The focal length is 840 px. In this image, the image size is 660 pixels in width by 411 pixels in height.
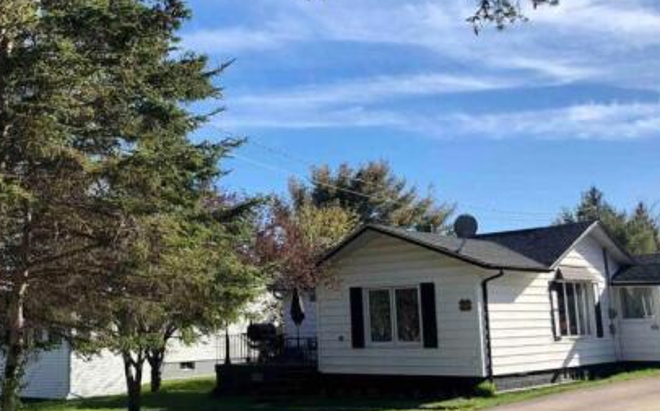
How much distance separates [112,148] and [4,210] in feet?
5.23

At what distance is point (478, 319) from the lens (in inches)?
781

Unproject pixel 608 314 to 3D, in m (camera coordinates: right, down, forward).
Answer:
(8.20, 3.19, 25.91)

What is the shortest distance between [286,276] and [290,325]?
16.8 feet

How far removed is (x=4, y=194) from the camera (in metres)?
8.81

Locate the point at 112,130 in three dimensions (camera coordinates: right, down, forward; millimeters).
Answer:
(-2713, -932, 10369)

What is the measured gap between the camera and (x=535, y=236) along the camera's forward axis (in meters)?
25.2

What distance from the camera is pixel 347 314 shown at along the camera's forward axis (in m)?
22.1

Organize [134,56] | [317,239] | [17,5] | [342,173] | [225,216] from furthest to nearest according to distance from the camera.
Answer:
[342,173]
[317,239]
[225,216]
[134,56]
[17,5]

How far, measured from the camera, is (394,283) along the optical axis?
2136 cm

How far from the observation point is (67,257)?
422 inches

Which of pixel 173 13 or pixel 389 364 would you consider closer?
pixel 173 13

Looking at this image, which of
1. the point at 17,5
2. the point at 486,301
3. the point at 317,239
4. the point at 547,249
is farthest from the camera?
the point at 317,239

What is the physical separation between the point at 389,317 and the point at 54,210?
41.6 ft

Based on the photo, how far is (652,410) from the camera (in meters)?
15.1

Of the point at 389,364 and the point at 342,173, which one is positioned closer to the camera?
the point at 389,364

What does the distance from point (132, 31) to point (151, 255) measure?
9.27 feet

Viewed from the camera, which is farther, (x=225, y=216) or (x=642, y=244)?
(x=642, y=244)

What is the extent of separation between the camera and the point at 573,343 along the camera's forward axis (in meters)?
23.4

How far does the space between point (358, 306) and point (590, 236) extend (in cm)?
806

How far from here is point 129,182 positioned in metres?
10.2

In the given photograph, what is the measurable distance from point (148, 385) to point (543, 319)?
511 inches

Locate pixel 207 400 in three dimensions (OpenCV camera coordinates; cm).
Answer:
(-326, 516, 2249)
